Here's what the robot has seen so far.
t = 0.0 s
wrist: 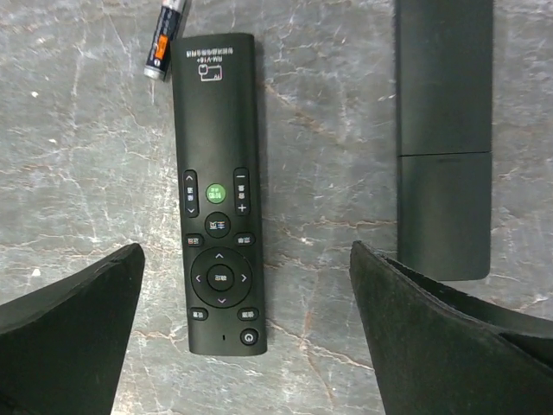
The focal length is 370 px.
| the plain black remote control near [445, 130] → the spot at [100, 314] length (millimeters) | 152 |
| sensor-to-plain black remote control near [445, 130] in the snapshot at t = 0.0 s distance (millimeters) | 166 |
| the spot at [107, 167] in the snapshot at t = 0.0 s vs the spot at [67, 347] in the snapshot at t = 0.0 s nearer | spot at [67, 347] in the snapshot at t = 0.0 s |
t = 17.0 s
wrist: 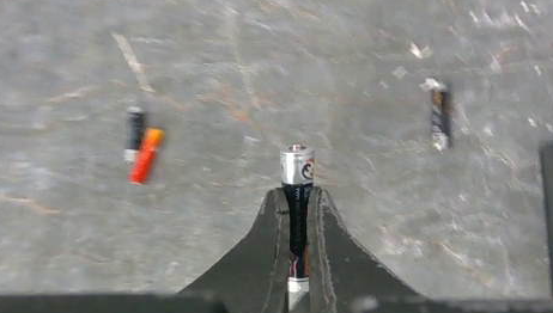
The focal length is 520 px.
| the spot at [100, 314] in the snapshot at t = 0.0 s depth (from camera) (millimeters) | 103 |
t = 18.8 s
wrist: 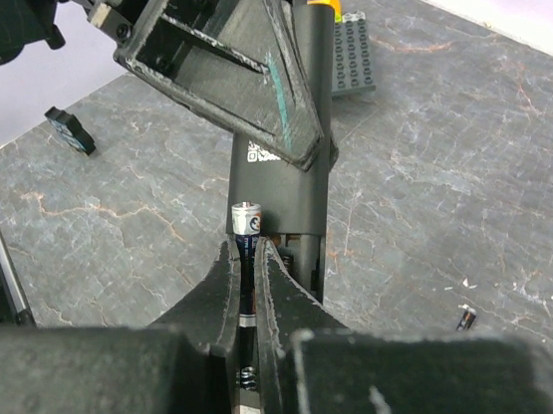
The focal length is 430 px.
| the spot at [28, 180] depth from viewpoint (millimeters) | 587 |
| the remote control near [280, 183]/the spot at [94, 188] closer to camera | remote control near [280, 183] |
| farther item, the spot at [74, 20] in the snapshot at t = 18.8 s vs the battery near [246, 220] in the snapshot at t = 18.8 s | spot at [74, 20] in the snapshot at t = 18.8 s |
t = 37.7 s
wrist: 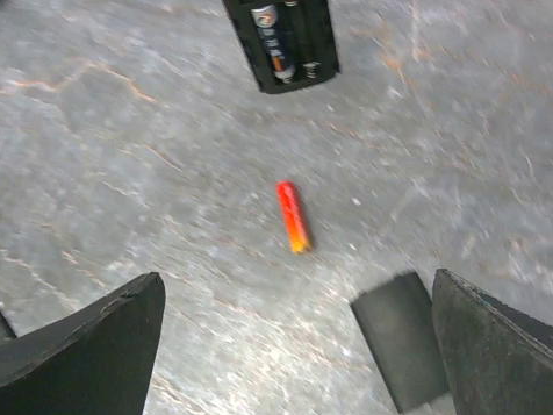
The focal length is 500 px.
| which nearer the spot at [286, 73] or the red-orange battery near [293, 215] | spot at [286, 73] |
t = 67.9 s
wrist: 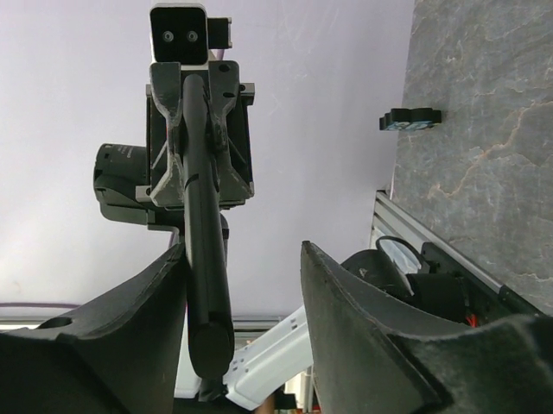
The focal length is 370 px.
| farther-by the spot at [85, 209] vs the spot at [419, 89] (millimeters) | 118 |
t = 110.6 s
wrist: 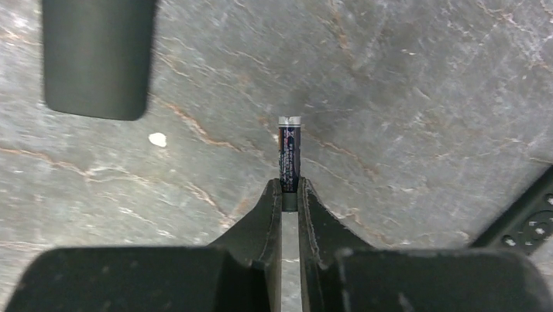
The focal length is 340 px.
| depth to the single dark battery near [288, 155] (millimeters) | 141 |
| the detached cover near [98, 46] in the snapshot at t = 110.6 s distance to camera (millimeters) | 132 |
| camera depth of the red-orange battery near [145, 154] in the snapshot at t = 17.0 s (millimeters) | 387 |
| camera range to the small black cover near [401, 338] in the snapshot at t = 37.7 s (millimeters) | 247 |
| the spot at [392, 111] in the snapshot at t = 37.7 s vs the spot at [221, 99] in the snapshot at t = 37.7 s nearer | spot at [392, 111] in the snapshot at t = 37.7 s |
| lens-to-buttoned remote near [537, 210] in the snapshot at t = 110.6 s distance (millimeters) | 202 |
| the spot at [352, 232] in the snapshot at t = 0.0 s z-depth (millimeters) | 184 |
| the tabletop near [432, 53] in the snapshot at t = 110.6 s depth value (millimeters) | 162 |
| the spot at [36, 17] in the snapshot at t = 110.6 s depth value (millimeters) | 129 |
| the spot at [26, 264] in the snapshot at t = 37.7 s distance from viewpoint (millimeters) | 365 |
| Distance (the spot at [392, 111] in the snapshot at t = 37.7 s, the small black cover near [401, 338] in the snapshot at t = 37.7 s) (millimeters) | 130 |
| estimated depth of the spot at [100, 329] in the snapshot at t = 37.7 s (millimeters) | 102 |
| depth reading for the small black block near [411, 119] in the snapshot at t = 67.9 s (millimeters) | 502 |
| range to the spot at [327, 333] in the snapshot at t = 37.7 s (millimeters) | 270 |
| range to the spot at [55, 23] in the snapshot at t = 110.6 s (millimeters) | 127 |
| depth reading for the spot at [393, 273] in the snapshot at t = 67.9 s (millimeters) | 421 |
